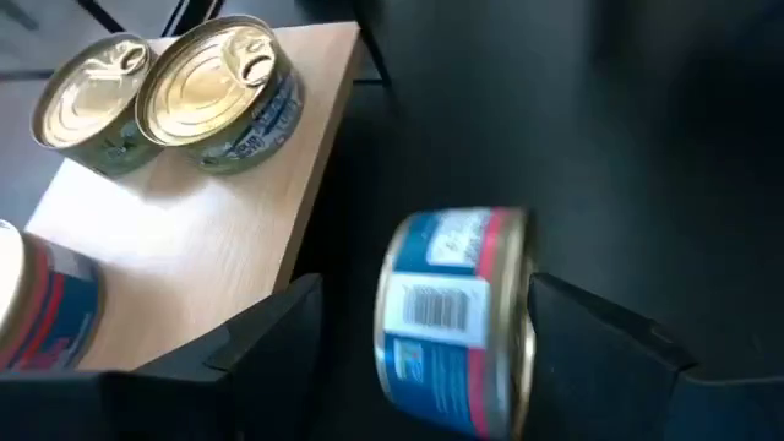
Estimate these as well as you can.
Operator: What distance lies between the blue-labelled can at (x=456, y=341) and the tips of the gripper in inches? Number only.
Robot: 0.8
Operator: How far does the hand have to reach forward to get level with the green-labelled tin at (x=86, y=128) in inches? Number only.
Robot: 5.1
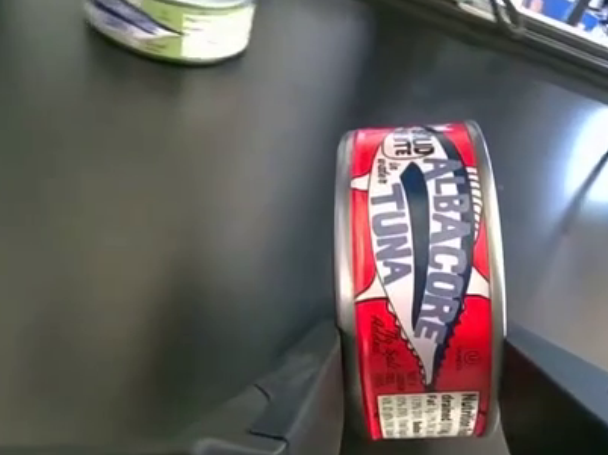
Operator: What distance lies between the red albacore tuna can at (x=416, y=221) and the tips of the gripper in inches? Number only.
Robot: 1.1
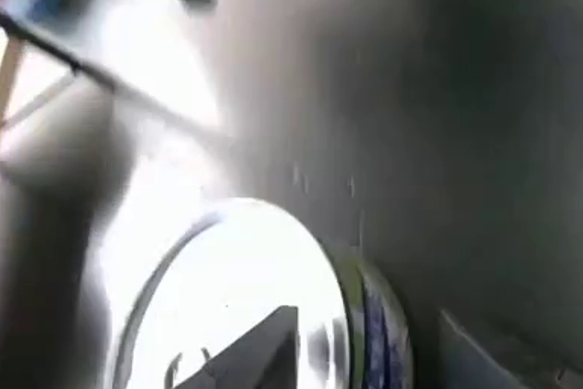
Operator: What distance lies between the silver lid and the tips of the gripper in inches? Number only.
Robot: 1.5
